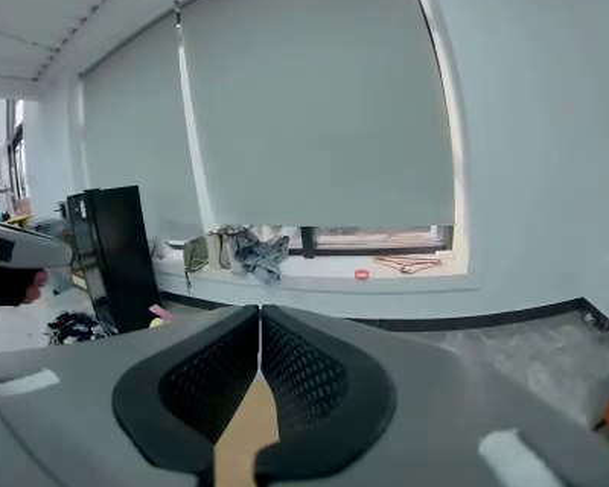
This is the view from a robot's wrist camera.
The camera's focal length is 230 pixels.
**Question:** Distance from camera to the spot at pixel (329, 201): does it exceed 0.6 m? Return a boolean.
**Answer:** true

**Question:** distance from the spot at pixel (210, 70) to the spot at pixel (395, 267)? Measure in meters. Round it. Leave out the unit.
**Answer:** 1.8

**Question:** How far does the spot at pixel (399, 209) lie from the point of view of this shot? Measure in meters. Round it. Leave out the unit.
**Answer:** 1.3

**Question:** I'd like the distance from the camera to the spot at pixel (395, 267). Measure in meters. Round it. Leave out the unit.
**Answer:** 1.4

